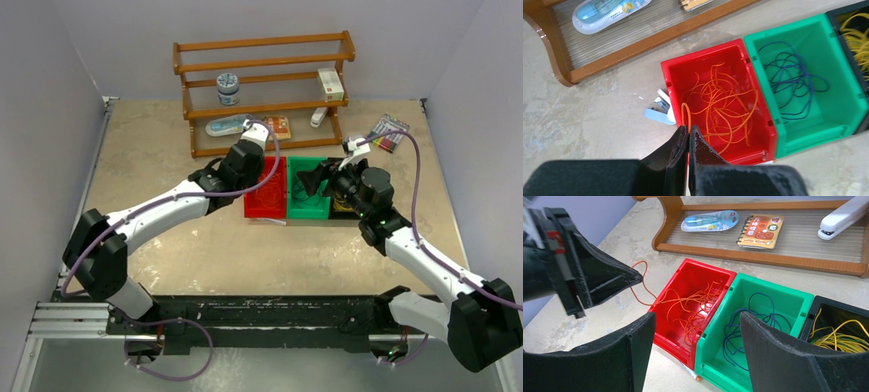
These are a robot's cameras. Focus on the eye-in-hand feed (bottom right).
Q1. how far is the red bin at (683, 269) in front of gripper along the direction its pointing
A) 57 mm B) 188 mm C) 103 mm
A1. B)

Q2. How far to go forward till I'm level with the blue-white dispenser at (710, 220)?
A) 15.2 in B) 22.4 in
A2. A)

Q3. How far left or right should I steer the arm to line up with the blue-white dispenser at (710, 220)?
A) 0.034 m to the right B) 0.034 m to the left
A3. A)

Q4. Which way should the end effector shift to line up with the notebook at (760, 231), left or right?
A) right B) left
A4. A)

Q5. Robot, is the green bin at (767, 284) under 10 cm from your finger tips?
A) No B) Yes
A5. A)

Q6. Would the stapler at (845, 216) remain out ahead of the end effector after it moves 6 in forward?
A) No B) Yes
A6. B)

